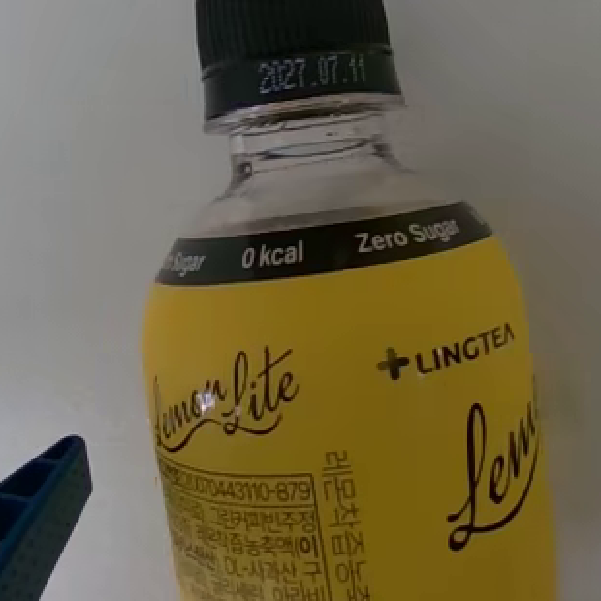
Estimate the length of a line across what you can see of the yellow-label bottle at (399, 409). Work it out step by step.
Real span: about 5.8 cm
Edges: (153, 441), (536, 392)
Span in the image = sqrt((536 - 153)^2 + (441 - 392)^2) = 386 px
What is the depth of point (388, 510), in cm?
9.9
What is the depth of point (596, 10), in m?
0.146
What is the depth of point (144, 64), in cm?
16.3
